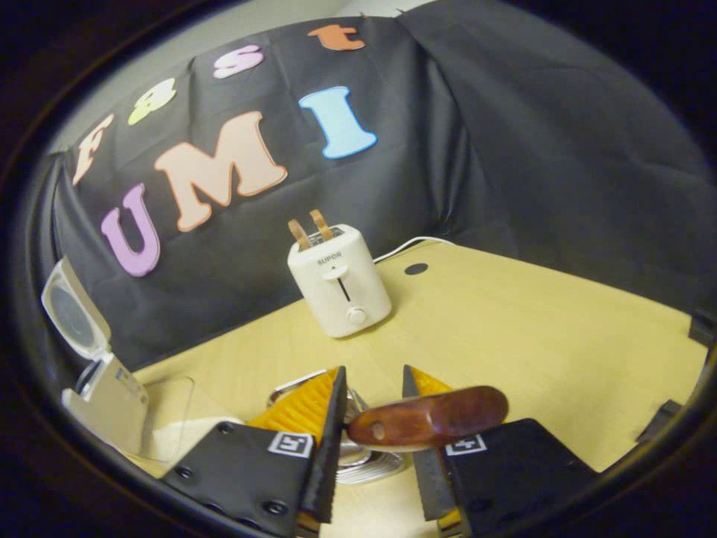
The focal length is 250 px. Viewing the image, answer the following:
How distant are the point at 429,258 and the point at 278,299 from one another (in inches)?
18.17

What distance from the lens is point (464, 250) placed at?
20.34 inches

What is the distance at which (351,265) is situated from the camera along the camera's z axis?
0.328m

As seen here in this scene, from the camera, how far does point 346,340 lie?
0.361 m

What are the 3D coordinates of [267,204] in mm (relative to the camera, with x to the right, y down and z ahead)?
(-260, -206, 613)

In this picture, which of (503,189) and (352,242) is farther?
(503,189)

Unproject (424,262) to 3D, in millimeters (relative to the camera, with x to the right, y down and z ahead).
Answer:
(151, -17, 529)

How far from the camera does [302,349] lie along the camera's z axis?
1.232 ft

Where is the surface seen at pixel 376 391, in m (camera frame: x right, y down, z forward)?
(0.019, 0.161, 0.240)

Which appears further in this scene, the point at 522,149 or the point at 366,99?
the point at 366,99

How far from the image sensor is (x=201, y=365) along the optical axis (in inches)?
16.58

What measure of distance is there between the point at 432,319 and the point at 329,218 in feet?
1.459

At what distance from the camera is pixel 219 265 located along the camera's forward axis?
2.019 ft

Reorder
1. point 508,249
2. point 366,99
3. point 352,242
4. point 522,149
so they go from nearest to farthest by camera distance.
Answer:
point 352,242 < point 522,149 < point 366,99 < point 508,249

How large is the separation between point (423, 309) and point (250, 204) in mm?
552

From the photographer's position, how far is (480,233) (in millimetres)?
712

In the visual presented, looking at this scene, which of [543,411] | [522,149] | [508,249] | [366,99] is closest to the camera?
[543,411]

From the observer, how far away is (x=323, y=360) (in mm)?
329

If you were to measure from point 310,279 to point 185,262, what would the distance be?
0.527 metres

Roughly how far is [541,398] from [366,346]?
24.7 centimetres

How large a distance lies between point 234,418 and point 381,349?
252 millimetres

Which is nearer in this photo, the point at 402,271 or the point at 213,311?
the point at 402,271

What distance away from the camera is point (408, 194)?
651mm
